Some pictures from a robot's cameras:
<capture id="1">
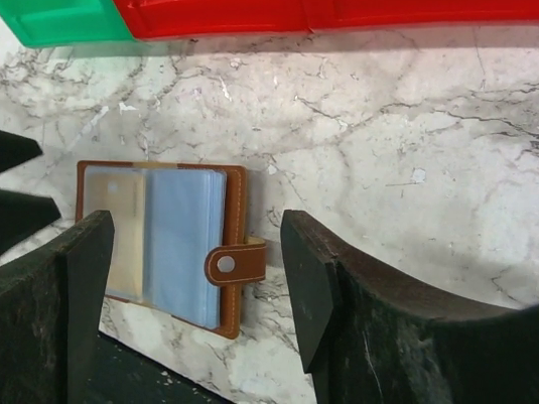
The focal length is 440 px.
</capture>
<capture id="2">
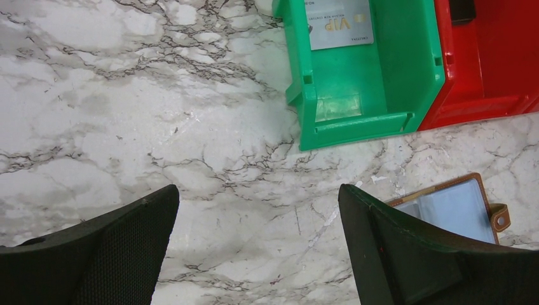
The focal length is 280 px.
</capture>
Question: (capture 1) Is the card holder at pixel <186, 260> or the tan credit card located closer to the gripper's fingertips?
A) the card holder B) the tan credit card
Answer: A

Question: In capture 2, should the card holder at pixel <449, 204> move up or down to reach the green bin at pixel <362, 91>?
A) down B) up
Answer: B

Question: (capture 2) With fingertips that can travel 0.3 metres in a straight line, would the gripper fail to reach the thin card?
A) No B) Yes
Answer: A

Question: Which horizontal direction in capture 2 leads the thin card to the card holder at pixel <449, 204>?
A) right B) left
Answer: A

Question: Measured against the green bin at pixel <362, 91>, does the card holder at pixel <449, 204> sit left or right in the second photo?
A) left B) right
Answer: B

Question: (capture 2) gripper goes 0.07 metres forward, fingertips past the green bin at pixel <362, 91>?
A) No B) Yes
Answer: A

